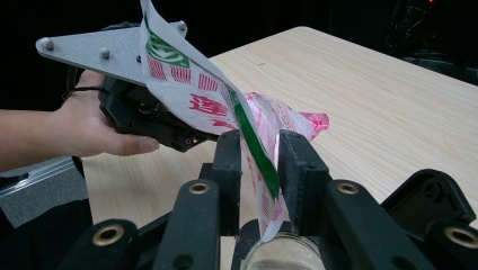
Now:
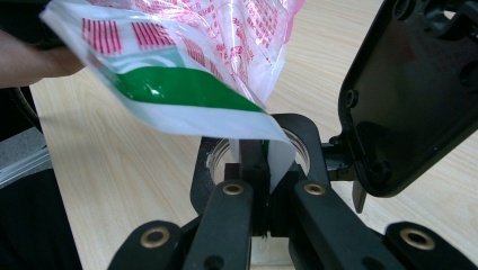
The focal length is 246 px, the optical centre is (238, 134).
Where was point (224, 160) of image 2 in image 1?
[254, 261]
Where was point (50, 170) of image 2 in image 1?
[83, 204]
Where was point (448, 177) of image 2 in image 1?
out of view
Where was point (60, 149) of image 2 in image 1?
[98, 195]
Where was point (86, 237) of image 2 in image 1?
out of view
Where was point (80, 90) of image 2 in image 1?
hidden
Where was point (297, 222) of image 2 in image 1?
on the gripper
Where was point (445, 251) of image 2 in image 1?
on the gripper
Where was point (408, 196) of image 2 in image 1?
out of view
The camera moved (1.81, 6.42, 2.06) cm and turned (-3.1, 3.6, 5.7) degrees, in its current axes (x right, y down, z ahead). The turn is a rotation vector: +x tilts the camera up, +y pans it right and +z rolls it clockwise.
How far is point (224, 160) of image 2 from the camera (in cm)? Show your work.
Same point in image 1: (254, 261)
Lens distortion: small
Corrected for the turn = (254, 261) rotated by (3.1, -3.6, -5.7) degrees = (250, 243)
Disparity in y = 243 - 160 = 83 px
Pixels from centre = 243 - 134 = 109 px
Depth = (focal length * move down - pixels from centre * move ahead) / disparity = (246 * 6.42 - 109 * 2.06) / 83 = (1579.32 - 224.54) / 83 = 1354.78 / 83 = 16.3 cm
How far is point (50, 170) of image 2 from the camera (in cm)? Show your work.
Same point in image 1: (83, 204)
Lens distortion: small
Corrected for the turn = (83, 204) rotated by (3.1, -3.6, -5.7) degrees = (71, 209)
Disparity in y = 209 - 170 = 39 px
Pixels from centre = 209 - 134 = 75 px
Depth = (focal length * move down - pixels from centre * move ahead) / disparity = (246 * 6.42 - 75 * 2.06) / 39 = (1579.32 - 154.5) / 39 = 1424.82 / 39 = 36.5 cm
